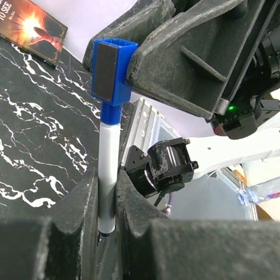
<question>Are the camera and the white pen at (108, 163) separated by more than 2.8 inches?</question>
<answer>yes</answer>
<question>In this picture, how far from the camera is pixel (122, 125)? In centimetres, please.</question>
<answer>61.9 centimetres</answer>
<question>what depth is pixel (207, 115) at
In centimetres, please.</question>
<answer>14.8 centimetres</answer>
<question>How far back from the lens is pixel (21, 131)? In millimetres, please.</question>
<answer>408 millimetres</answer>
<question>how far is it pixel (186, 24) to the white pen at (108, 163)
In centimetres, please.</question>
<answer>6.8 centimetres</answer>
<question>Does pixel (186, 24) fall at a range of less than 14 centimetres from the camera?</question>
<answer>yes</answer>
